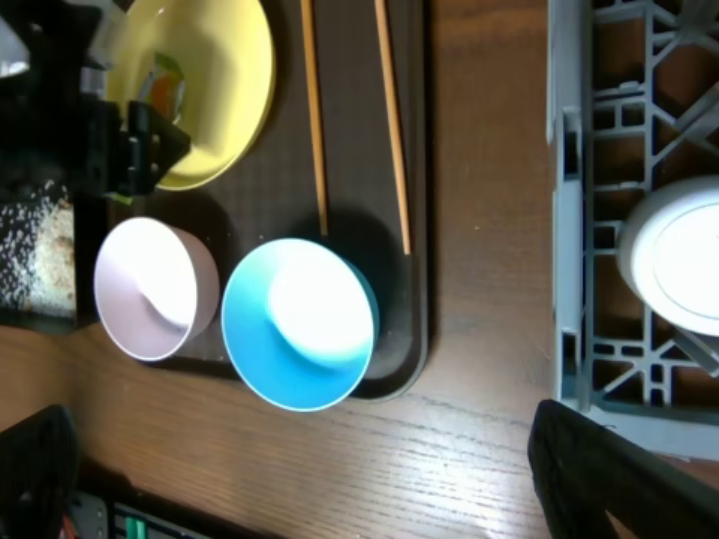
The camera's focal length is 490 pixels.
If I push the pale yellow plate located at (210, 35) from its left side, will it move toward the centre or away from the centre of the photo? Toward the centre
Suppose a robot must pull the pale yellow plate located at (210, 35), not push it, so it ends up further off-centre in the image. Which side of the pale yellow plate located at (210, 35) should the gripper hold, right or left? Left
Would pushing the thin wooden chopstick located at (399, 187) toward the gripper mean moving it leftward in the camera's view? Yes
